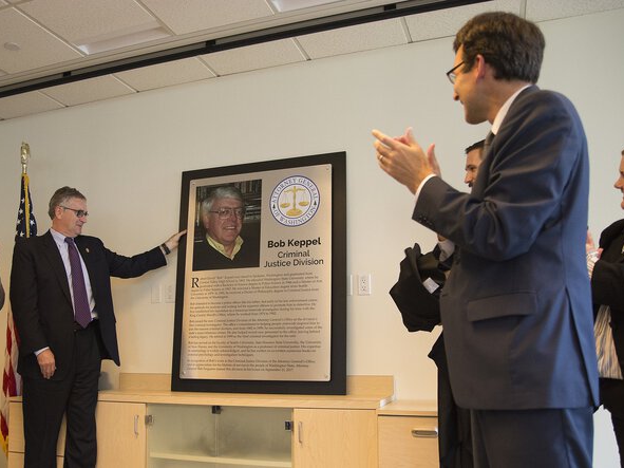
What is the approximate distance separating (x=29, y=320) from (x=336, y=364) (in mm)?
1771

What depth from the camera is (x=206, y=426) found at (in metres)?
3.31

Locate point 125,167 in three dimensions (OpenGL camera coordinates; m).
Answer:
(-1.33, 0.47, -4.33)

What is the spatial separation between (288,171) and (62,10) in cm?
158

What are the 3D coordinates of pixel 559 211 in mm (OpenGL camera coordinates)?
(496, 45, -1267)

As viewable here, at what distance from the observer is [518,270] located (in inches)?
48.8

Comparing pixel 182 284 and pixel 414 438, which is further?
pixel 182 284

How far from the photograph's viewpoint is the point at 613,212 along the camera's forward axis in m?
3.20

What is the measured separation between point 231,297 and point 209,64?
151cm

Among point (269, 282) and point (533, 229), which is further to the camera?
point (269, 282)

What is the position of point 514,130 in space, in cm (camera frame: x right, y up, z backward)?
(41, 21, -127)

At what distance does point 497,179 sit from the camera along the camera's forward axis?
1.27m

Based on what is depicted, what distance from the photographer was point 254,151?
13.0 feet

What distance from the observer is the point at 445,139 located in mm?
3544

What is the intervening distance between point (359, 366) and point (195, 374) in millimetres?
1031

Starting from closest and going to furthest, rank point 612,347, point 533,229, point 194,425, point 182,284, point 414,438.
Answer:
point 533,229 < point 612,347 < point 414,438 < point 194,425 < point 182,284

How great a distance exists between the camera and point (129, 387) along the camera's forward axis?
396 cm

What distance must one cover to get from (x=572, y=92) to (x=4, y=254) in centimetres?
405

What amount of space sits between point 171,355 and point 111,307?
499mm

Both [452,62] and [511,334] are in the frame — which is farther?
[452,62]

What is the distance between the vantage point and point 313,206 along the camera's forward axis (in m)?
3.72

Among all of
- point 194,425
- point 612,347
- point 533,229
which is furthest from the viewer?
point 194,425

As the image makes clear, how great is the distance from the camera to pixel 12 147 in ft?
15.6
